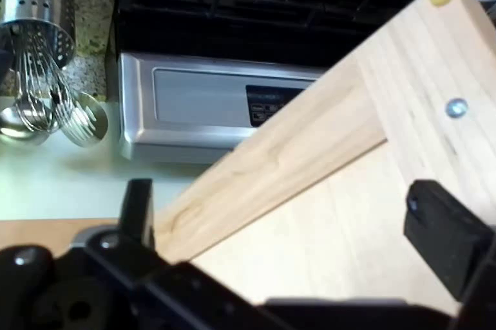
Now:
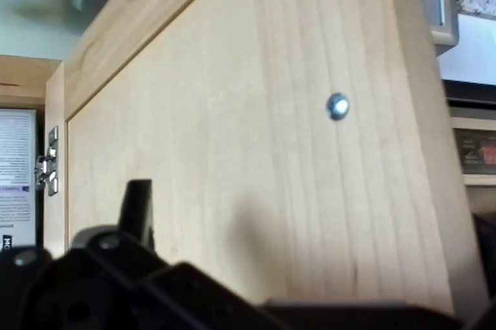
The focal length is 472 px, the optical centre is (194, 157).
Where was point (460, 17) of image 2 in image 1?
hidden
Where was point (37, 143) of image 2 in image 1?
hidden
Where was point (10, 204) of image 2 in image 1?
out of view
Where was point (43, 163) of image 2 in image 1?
hidden
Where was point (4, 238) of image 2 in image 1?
out of view
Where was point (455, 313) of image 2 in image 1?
on the gripper
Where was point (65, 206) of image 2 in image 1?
out of view
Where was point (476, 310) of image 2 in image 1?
on the gripper
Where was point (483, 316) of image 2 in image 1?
on the gripper
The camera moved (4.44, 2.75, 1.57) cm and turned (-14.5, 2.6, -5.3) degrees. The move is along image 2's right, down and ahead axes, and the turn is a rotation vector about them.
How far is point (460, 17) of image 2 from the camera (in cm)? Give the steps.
In image 1: hidden, so can't triangulate
Depth by eye ≈ 119.6 cm
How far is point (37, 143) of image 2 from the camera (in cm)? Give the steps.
In image 1: hidden, so can't triangulate
Depth by eye ≈ 46.0 cm
